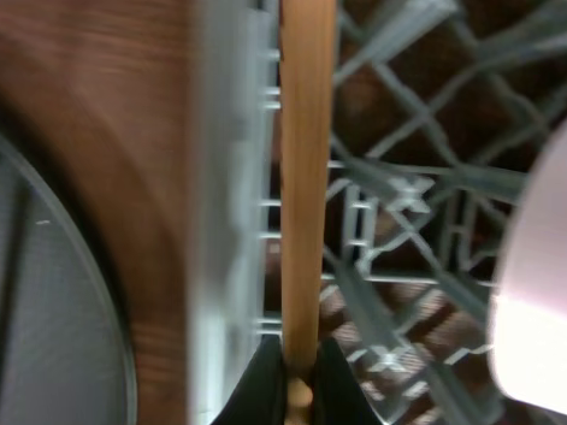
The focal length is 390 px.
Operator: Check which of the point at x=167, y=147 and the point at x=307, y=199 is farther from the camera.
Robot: point at x=167, y=147
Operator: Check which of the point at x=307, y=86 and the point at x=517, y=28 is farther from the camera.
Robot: point at x=517, y=28
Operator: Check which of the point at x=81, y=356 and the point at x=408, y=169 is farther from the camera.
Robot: point at x=81, y=356
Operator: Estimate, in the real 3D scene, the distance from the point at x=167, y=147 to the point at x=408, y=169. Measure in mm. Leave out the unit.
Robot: 126
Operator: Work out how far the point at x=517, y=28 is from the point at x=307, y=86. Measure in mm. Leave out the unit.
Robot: 154
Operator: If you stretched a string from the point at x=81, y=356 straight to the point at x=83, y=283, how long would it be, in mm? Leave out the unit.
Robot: 46
